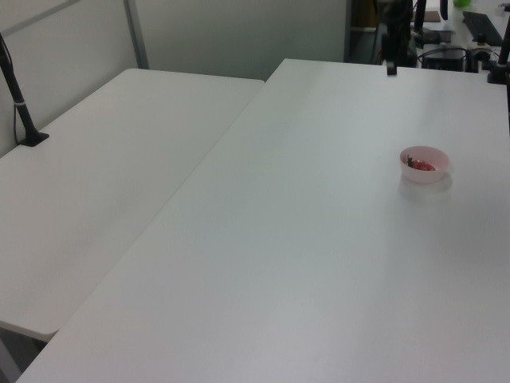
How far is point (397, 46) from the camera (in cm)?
108.1
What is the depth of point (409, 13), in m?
1.055
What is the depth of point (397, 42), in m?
1.089
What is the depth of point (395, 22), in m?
1.058
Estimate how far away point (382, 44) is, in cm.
106.3
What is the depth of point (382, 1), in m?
1.069
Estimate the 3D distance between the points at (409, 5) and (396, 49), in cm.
9.2
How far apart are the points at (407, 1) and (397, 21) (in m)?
0.044
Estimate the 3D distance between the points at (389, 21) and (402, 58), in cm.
13.9
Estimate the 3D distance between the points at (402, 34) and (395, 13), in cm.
5.4
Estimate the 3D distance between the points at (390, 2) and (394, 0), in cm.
3.2
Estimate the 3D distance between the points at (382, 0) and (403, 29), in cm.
8.2
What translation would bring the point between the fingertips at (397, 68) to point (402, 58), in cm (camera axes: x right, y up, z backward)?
2.1, 3.0, -2.5
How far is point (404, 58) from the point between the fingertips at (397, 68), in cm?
4.4
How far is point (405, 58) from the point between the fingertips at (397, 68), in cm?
4.5
